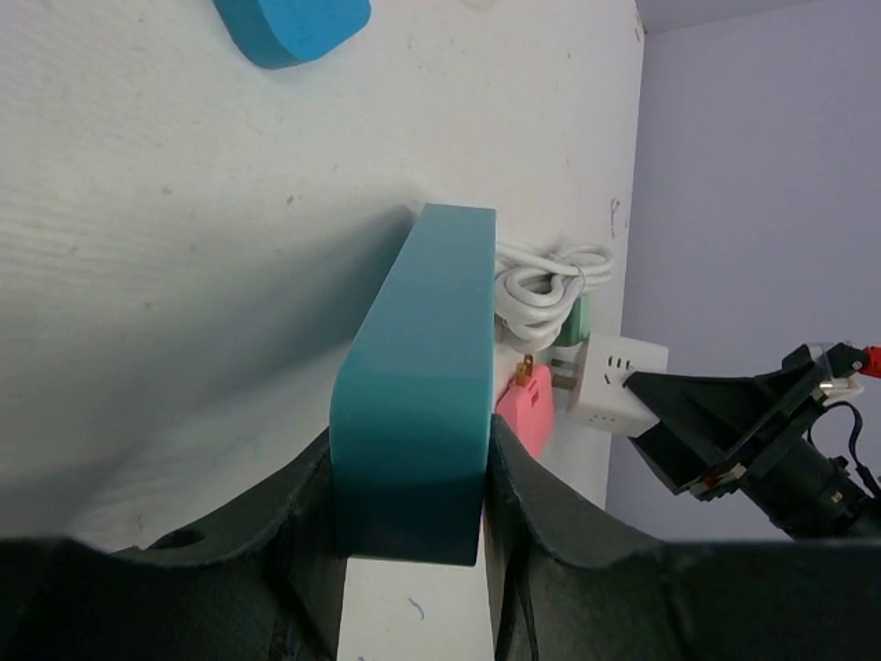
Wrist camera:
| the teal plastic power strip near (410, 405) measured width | 3.0cm |
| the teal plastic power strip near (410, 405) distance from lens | 10.3cm |
